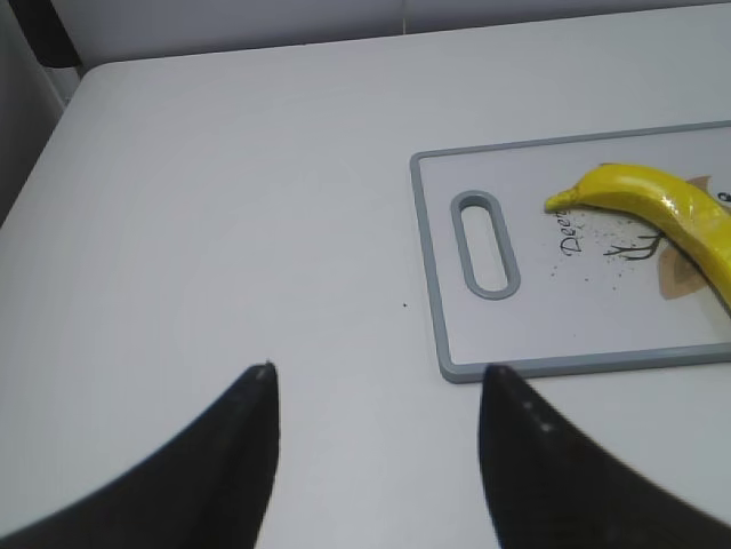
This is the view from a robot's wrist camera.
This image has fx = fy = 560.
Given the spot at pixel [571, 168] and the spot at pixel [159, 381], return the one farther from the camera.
the spot at pixel [571, 168]
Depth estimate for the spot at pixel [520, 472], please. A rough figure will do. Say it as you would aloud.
nine centimetres
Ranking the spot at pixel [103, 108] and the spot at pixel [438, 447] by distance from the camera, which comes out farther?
the spot at pixel [103, 108]
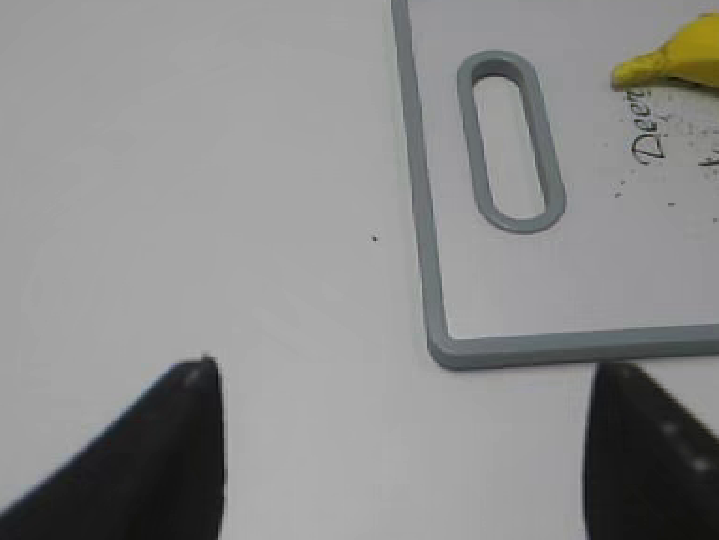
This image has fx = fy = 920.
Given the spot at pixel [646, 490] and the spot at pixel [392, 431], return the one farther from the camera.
the spot at pixel [392, 431]
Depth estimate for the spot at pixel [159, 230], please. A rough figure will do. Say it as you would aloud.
forty-two centimetres
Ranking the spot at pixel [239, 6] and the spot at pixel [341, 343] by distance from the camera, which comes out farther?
the spot at pixel [239, 6]
